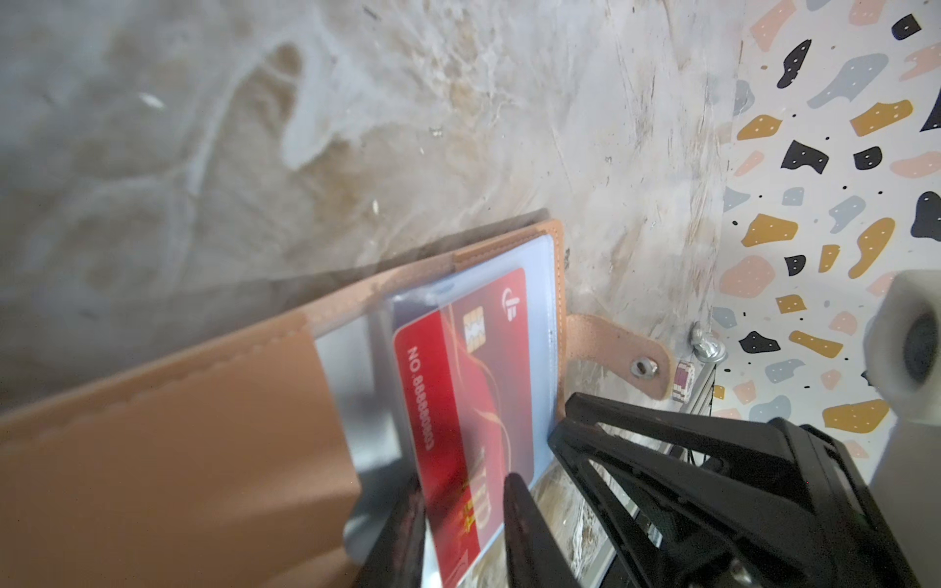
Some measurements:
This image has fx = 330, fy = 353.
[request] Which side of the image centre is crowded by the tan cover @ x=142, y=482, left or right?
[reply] Left
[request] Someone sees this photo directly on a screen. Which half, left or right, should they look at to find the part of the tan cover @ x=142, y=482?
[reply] Left
